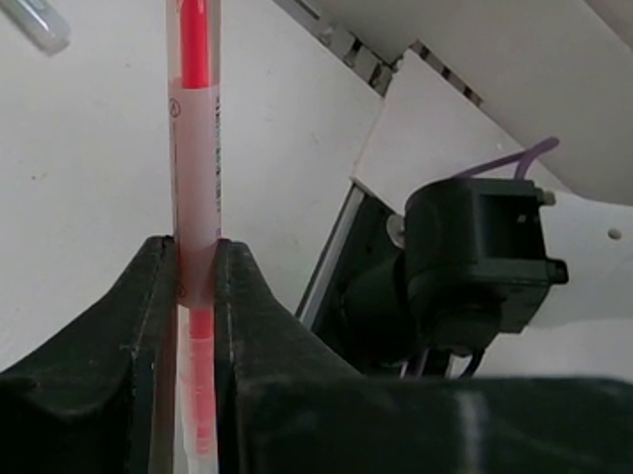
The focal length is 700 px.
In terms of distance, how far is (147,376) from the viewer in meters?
0.077

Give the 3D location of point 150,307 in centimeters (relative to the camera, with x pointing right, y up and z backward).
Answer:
(-2.4, -1.0, -10.1)

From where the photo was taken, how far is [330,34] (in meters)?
0.635

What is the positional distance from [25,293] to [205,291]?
25.5 centimetres

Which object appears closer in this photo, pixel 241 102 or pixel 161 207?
pixel 161 207

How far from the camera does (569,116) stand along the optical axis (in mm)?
703

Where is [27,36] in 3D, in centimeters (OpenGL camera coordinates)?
(-18.2, 12.6, -41.4)

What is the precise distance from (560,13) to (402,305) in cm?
35.8

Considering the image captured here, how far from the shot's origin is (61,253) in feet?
1.233

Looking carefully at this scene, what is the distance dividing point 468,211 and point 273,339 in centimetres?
30.8

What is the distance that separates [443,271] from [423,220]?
3.6cm

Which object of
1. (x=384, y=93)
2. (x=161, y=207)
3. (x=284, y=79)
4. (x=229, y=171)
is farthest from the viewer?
(x=384, y=93)

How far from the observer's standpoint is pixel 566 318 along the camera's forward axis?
395mm

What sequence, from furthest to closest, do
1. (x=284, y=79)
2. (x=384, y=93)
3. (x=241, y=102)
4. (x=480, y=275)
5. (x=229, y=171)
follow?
(x=384, y=93)
(x=284, y=79)
(x=241, y=102)
(x=229, y=171)
(x=480, y=275)

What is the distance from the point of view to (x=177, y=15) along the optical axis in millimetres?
122

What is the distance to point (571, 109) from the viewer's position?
27.46 inches

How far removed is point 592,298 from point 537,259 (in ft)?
0.118

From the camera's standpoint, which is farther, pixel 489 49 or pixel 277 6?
pixel 489 49

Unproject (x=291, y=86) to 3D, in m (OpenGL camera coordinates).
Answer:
(-0.020, 0.120, -0.550)

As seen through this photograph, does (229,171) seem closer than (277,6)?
Yes

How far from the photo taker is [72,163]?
40.1 cm

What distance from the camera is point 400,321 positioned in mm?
433

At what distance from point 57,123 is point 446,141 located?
363 mm
